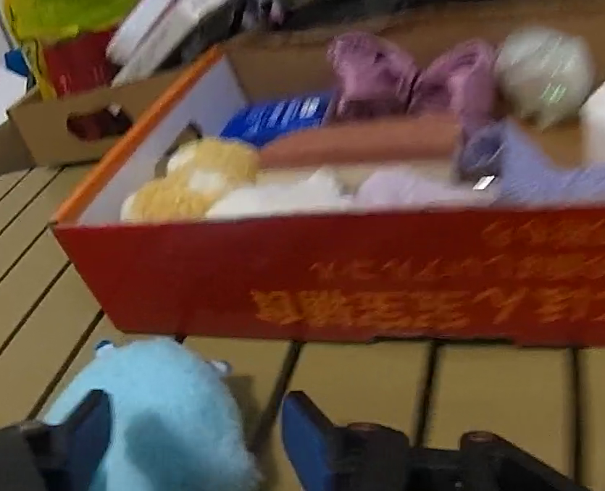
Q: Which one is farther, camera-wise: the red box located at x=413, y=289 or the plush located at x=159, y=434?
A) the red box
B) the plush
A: A)
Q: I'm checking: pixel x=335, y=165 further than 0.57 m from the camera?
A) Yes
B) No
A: B)
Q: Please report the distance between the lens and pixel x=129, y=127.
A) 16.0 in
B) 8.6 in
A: A)
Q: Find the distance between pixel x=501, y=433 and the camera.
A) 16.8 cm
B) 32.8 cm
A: A)
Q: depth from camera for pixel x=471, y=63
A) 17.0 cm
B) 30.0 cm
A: B)
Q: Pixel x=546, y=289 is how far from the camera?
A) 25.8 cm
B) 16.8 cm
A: B)
